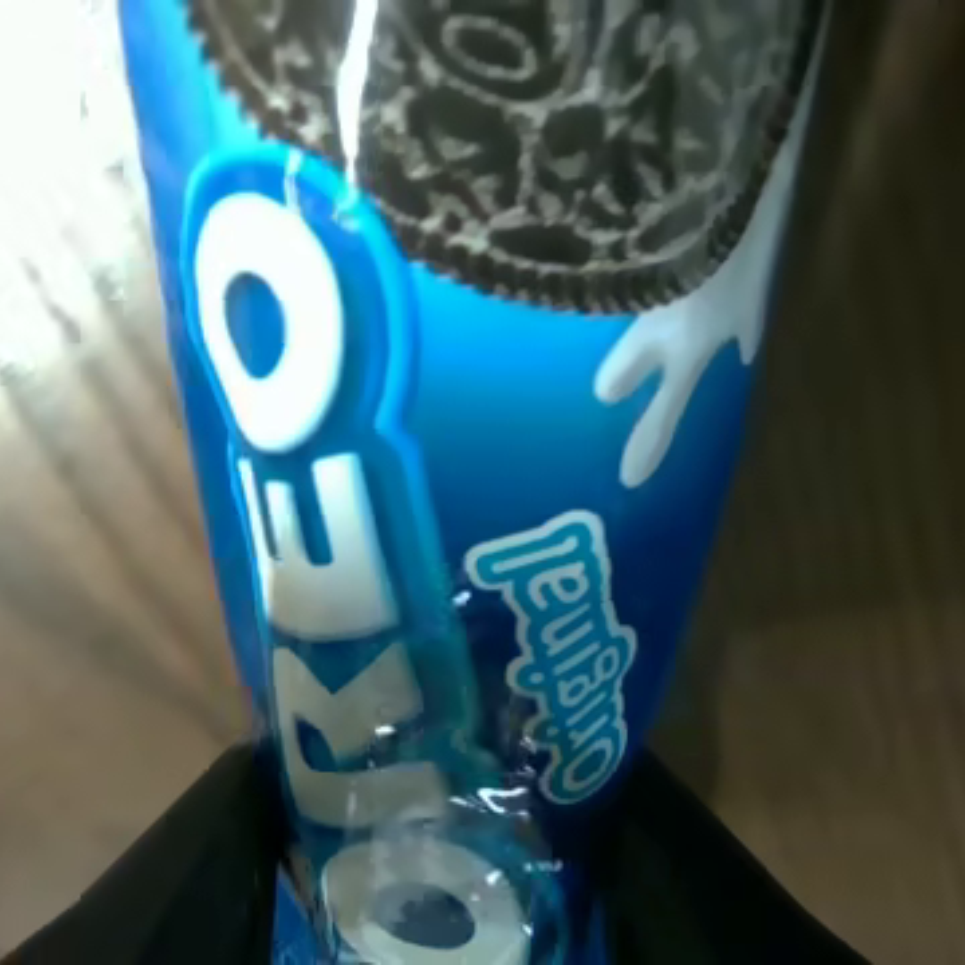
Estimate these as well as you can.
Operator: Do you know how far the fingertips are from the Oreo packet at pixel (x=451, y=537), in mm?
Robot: ~47 millimetres
